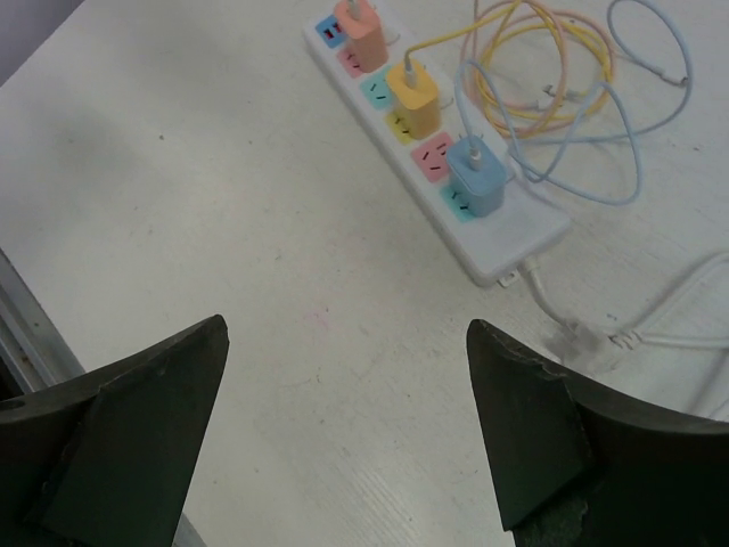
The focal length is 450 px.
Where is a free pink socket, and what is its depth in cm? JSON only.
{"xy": [347, 59], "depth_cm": 39.6}
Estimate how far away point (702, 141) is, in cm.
33.7
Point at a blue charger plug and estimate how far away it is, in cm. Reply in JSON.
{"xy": [482, 187], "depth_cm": 29.1}
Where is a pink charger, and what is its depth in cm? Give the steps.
Location: (358, 17)
Opposite edges: (348, 39), (380, 24)
Size in the image = √((380 - 348)² + (39 - 24)²) = 35 px
True size ≈ 2.8 cm
Distance = focal length × true size / size in the image = 450 × 2.8 / 35 = 36.0 cm
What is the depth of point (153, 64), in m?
0.50
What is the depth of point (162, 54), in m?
0.50
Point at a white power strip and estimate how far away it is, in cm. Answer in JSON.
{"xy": [492, 244], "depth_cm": 32.5}
